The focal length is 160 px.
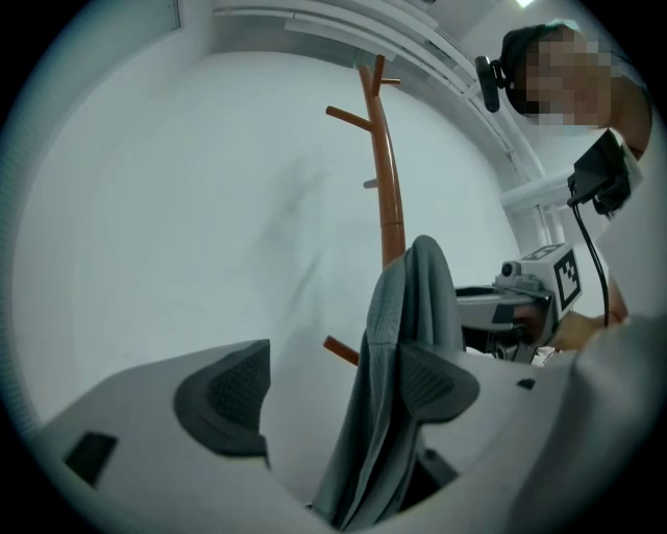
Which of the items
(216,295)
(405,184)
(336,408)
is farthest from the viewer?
(405,184)

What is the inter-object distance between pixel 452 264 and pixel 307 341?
63.4 centimetres

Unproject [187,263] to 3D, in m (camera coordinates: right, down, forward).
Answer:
(-0.354, -0.008, 0.298)

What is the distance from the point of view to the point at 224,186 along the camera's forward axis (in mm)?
335

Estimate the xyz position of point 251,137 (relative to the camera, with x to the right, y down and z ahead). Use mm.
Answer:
(-250, -396, 366)

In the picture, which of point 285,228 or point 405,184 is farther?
point 405,184

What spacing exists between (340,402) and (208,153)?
819 millimetres

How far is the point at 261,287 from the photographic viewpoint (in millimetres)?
351

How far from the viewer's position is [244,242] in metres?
0.35

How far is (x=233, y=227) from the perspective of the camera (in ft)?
1.12

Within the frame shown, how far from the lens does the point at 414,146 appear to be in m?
0.59

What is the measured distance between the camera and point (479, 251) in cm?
67.1

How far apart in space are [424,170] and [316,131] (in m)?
0.49

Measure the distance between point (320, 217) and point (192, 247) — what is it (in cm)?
33.8

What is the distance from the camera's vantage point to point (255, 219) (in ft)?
1.18

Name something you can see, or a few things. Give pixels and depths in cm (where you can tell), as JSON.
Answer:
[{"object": "garment", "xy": [408, 312]}, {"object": "rack", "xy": [390, 198], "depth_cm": 15.5}]

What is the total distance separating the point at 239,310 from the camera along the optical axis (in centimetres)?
33.1

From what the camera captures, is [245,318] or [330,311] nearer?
[245,318]
